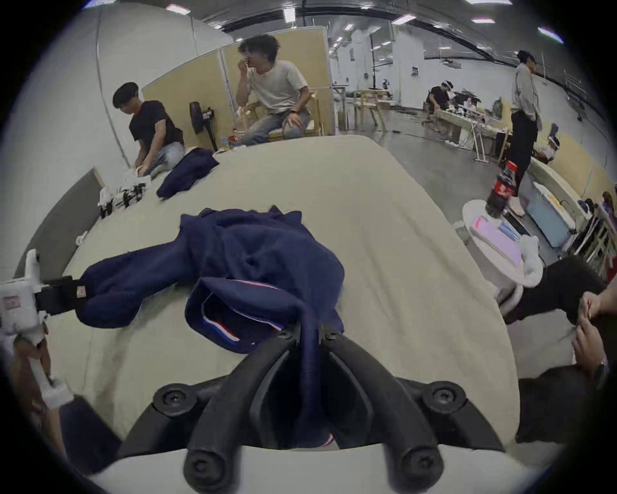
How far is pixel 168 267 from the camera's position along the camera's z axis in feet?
0.734

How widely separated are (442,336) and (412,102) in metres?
8.051

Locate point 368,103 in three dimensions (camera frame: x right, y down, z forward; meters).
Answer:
(0.944, -2.268, 2.206)

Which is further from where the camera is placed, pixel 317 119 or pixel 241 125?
pixel 241 125

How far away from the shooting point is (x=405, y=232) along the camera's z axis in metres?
0.304

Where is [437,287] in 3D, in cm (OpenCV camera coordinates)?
(19.0, 5.9, 22.3)

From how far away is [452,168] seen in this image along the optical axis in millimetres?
1492

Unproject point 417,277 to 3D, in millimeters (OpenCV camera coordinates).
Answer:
(163, 44, 241)

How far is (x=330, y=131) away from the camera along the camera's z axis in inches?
62.28

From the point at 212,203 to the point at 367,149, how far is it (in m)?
0.579

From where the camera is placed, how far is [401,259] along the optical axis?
0.874 ft

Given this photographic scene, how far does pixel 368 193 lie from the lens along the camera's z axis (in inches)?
15.65

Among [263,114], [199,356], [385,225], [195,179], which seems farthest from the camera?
[263,114]

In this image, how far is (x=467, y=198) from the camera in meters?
1.108

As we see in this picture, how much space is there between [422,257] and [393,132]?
3165 millimetres

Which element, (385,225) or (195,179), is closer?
(385,225)

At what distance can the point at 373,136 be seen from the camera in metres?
2.286

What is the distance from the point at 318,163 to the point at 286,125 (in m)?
0.758

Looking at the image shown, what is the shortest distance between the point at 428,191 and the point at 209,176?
145.7 cm

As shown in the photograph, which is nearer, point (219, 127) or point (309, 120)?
point (309, 120)

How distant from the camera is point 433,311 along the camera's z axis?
0.201m

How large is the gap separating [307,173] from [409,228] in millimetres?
325

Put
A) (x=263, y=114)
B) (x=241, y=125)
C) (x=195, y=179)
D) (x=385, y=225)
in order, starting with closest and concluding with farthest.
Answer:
1. (x=385, y=225)
2. (x=195, y=179)
3. (x=263, y=114)
4. (x=241, y=125)
